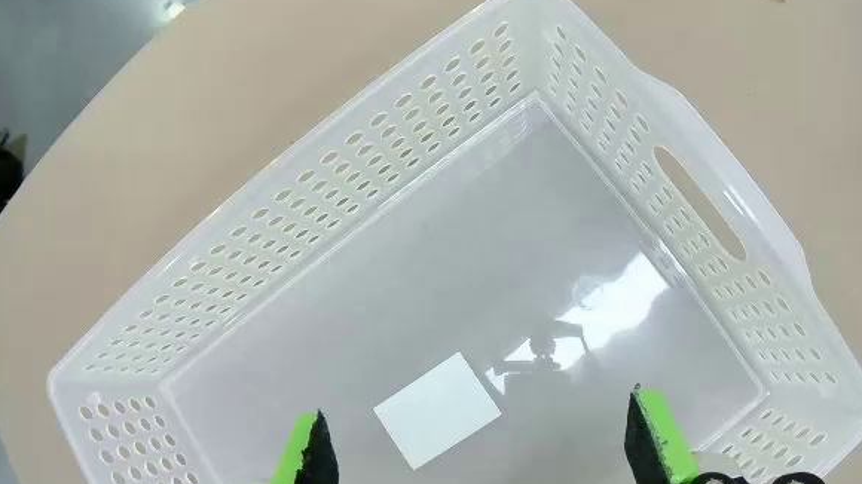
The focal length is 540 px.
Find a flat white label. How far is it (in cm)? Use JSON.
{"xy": [439, 409], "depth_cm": 24.1}
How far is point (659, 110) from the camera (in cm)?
17.1
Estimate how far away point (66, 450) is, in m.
0.269
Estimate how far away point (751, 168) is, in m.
0.234
